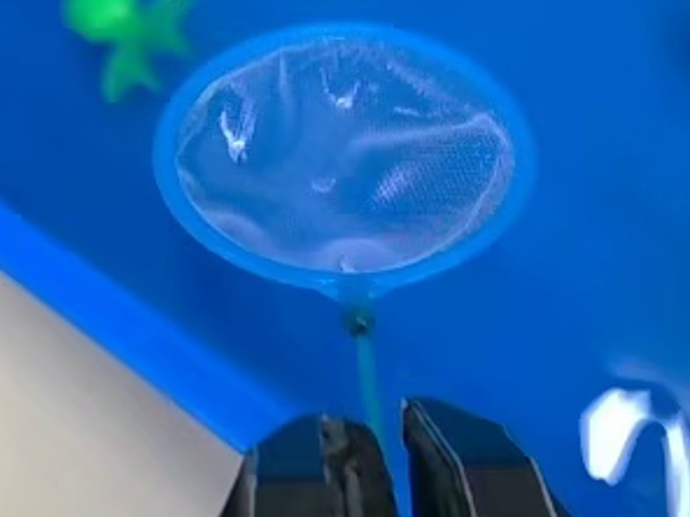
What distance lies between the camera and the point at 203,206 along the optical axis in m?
0.183

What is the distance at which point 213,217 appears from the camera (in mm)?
179

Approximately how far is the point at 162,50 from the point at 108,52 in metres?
0.016

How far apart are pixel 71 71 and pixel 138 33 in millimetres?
22

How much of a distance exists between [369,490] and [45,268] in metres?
0.110

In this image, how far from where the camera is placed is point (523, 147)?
0.188 m

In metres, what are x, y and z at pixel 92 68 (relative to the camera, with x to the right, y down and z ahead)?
(-0.068, -0.050, 0.249)

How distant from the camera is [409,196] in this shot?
0.606 feet

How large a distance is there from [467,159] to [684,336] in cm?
5.7

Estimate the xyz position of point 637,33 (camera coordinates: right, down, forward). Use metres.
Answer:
(0.067, -0.051, 0.217)

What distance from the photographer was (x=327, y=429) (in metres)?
0.081

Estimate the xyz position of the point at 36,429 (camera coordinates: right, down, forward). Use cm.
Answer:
(-8.1, 4.5, 23.4)

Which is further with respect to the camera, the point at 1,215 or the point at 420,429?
the point at 1,215

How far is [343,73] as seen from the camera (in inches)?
7.67

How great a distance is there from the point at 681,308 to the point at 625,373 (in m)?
0.018

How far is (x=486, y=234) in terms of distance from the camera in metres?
0.178

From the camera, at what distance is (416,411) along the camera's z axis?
86 mm

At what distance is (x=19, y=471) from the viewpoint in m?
0.232
